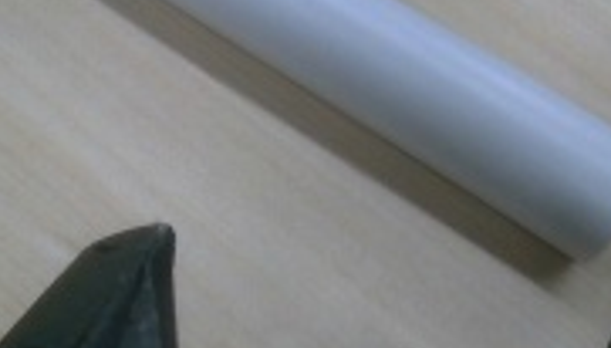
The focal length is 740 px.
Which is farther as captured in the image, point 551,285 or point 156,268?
point 551,285

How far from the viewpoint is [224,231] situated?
152 millimetres

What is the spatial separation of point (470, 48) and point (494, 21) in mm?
36

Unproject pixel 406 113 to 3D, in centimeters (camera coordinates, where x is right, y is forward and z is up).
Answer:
(2.1, 14.8, 1.2)

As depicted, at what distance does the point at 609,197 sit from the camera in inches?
5.37

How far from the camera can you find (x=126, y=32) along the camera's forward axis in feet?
0.560

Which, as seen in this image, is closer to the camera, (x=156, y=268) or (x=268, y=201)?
(x=156, y=268)

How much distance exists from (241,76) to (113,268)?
9.3 cm

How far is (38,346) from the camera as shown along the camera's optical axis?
2.65 inches

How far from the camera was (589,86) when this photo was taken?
0.177 metres

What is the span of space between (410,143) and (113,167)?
0.062m

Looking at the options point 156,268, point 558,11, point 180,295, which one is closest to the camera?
point 156,268

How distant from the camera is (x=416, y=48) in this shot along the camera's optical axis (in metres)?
0.148

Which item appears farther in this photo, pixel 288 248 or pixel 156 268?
pixel 288 248

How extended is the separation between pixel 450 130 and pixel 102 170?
0.237 feet

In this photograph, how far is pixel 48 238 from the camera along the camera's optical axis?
14.8 centimetres

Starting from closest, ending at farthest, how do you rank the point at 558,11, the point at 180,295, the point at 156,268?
the point at 156,268 → the point at 180,295 → the point at 558,11

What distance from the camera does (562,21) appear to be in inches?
7.27

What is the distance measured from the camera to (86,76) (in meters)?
0.165

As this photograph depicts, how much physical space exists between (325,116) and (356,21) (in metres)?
0.024

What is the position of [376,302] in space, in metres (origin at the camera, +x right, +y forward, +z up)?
(0.015, 0.149, -0.026)

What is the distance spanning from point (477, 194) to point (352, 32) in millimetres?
42

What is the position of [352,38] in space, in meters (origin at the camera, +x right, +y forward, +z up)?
(0.010, 0.151, 0.027)
